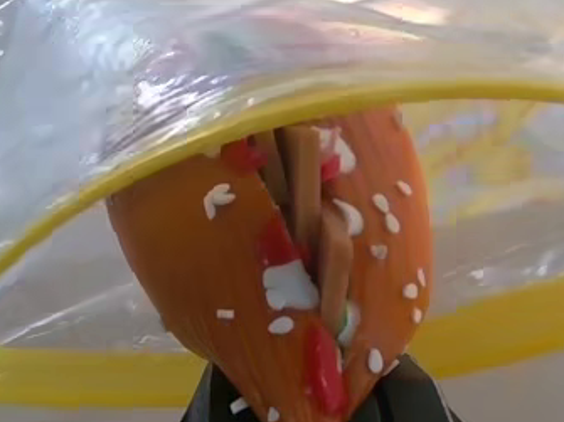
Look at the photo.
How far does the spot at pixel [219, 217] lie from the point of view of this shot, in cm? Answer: 7.0
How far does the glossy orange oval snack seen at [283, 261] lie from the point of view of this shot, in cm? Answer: 6.9
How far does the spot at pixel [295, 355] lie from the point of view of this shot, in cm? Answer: 6.7
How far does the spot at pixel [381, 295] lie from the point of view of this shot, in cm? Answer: 7.2
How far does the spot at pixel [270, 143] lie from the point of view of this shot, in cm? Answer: 7.5
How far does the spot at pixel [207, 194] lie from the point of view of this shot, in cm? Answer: 7.1
